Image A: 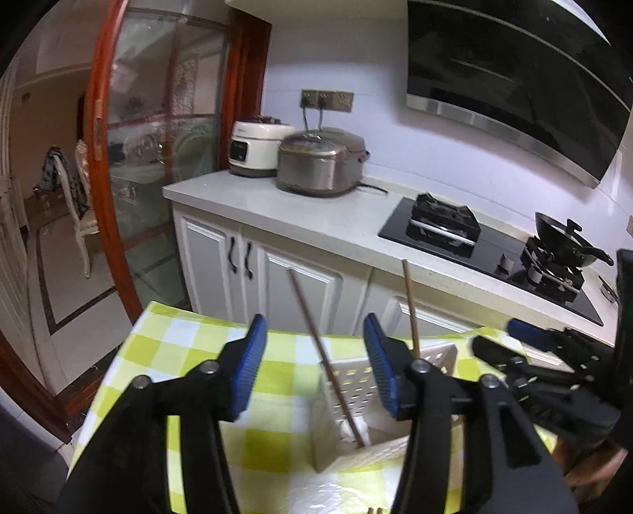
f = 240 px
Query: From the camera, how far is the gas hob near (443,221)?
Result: The depth is 61.5cm.
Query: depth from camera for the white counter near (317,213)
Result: The camera is 63.6cm from the white counter near (317,213).
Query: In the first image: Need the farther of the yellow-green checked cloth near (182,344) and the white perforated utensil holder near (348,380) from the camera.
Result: Farther: the yellow-green checked cloth
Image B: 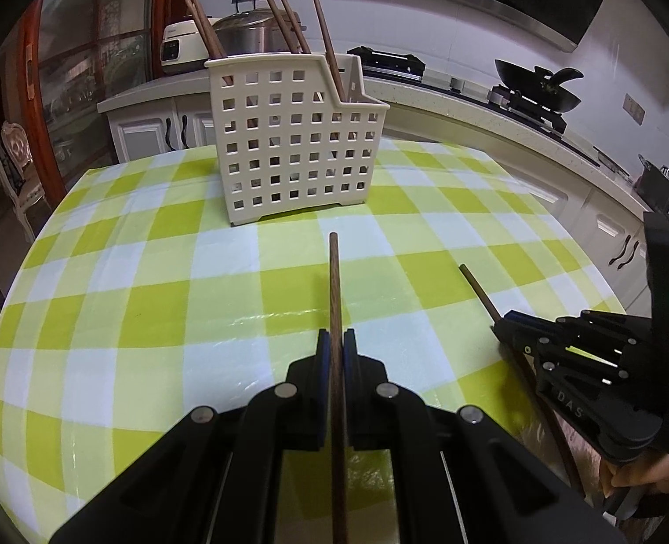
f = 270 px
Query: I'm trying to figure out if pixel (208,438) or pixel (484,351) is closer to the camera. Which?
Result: Pixel (208,438).
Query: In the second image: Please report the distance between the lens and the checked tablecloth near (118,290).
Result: Roughly 17.3cm from the viewpoint.
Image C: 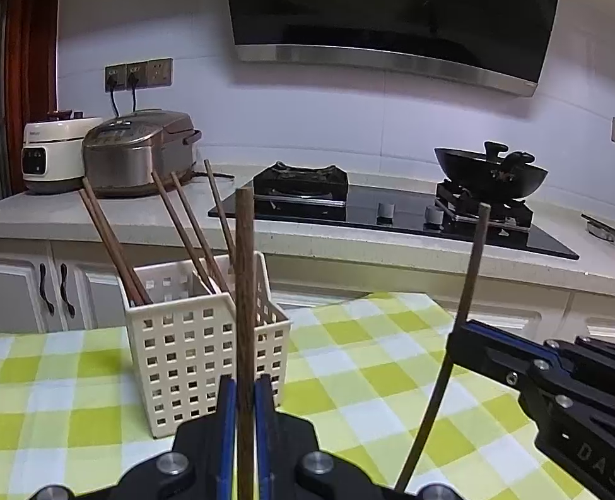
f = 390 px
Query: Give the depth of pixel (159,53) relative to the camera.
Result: 111.6cm.
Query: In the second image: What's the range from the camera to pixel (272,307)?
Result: The depth is 18.2cm.
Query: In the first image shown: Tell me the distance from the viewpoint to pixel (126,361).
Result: Somewhere near 27.7cm.
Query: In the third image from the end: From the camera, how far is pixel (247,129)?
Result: I'd say 81.1cm.
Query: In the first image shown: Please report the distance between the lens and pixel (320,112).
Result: Roughly 96.7cm.
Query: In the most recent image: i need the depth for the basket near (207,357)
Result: About 31.8cm.
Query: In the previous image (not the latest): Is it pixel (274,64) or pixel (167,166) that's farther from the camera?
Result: That would be pixel (167,166).
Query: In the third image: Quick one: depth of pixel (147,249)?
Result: 70.8cm or so.
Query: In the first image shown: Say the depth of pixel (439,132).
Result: About 78.6cm.
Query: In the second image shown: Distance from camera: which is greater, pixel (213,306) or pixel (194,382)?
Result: Pixel (213,306) is further.
